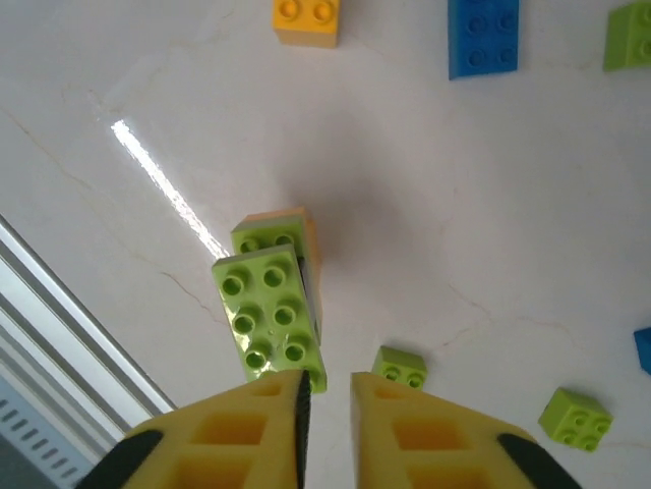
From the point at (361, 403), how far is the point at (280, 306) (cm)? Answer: 8.1 cm
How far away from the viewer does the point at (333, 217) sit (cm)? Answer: 25.6 cm
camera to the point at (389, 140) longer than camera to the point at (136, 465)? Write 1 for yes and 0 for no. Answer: 1
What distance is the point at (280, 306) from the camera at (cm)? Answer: 15.1 cm
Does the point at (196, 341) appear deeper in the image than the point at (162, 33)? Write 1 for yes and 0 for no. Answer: 1
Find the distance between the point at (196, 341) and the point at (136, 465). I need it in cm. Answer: 24.1 cm
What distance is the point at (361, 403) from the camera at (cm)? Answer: 7.4 cm
